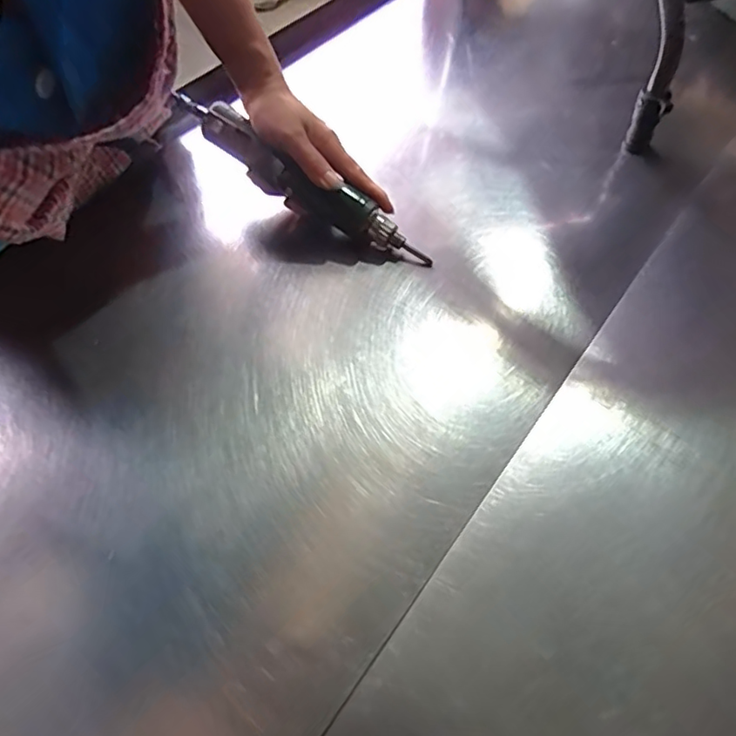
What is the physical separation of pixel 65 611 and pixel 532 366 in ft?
1.236

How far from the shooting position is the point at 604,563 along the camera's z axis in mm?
381

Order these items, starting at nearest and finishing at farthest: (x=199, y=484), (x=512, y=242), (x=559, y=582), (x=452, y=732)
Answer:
(x=452, y=732)
(x=559, y=582)
(x=199, y=484)
(x=512, y=242)

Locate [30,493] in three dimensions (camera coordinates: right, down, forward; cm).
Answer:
(-24.2, 9.0, 41.4)

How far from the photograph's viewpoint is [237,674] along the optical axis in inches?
13.59

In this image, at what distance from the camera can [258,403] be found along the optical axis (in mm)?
449

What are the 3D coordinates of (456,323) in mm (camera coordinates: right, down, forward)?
(77, -38, 499)

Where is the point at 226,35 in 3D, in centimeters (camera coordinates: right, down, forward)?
(-11.8, -27.7, 48.2)

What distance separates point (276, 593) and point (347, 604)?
0.151 ft

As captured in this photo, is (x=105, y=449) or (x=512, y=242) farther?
(x=512, y=242)

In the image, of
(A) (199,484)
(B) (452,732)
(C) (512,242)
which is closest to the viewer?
(B) (452,732)

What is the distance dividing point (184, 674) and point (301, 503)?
0.124 m

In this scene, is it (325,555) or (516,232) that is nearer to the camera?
(325,555)

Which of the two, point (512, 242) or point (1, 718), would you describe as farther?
point (512, 242)

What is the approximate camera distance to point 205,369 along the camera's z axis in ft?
1.536

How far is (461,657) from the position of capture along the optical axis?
1.149ft

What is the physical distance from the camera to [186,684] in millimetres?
342

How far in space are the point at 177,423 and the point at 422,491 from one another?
193mm

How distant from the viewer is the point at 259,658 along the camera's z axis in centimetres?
35.0

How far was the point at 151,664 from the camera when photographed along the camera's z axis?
1.141ft

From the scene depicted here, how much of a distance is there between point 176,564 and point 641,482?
328mm

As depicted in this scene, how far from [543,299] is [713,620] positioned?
0.896ft

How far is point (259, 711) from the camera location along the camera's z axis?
33.4 centimetres
